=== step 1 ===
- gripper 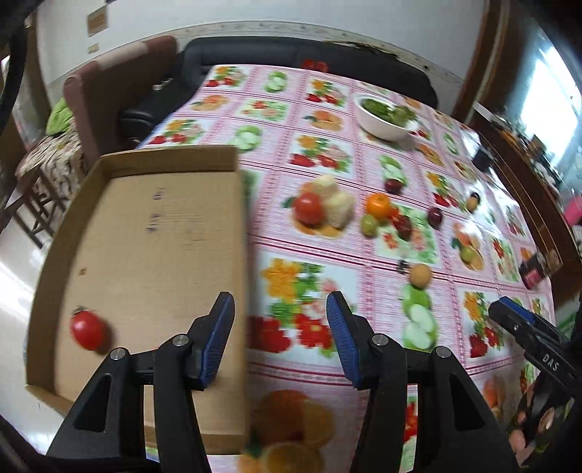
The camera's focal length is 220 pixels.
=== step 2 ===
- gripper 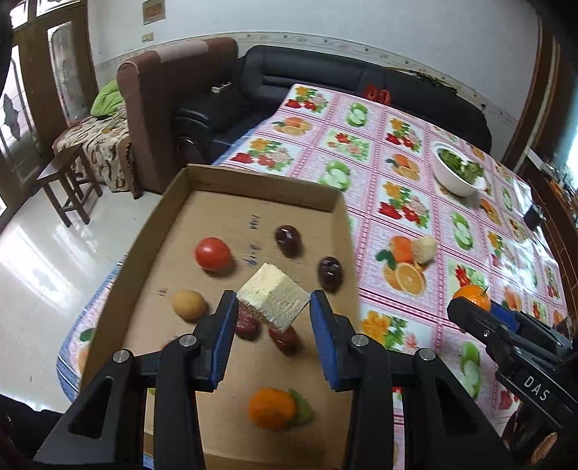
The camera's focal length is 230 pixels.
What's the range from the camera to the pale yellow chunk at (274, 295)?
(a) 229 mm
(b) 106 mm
(b) 106 mm
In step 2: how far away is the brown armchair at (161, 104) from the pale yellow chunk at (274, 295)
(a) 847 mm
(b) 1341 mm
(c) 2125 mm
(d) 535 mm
(b) 1341 mm
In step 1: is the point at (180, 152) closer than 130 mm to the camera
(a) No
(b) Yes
(a) No
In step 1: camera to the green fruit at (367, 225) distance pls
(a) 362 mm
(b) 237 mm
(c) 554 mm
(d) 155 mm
(b) 237 mm
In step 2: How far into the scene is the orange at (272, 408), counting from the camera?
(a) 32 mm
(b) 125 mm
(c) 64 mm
(b) 125 mm
